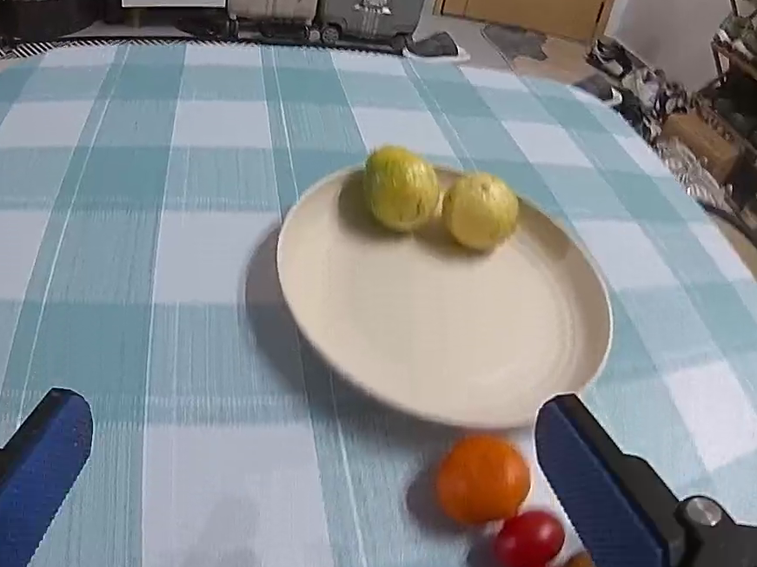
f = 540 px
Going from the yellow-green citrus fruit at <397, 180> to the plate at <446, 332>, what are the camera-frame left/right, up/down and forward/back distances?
Right 28 millimeters, down 98 millimeters, back 20 millimeters
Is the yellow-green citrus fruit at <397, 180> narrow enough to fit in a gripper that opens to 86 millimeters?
Yep
